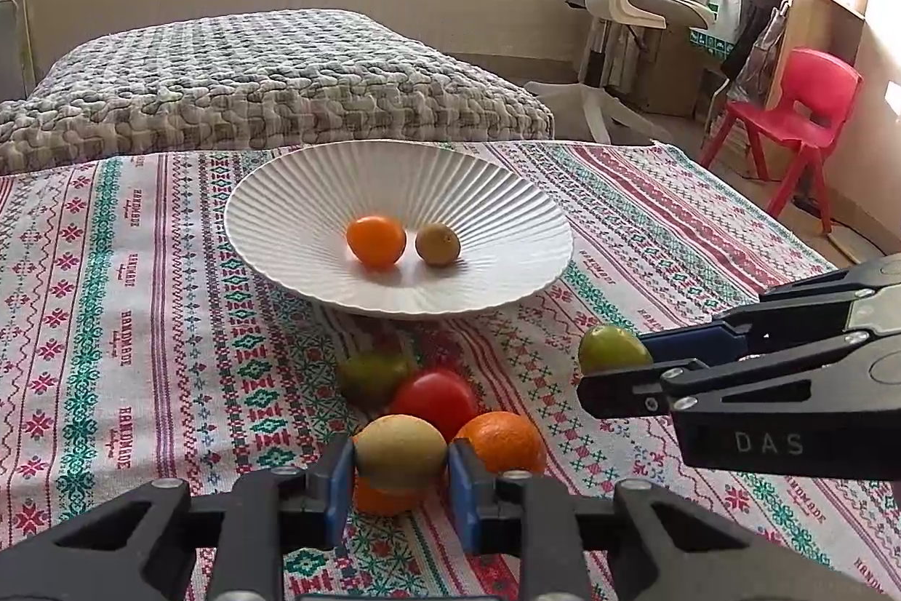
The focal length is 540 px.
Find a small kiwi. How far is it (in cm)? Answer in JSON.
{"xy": [438, 245], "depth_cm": 32.8}
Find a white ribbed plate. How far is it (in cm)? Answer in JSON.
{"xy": [270, 203], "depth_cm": 33.2}
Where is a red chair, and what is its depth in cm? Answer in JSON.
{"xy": [802, 109], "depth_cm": 120.0}
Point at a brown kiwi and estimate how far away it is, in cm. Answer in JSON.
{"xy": [401, 450], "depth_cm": 14.3}
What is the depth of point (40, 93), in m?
0.441
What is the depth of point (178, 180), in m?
0.387
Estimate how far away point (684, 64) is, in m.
1.773
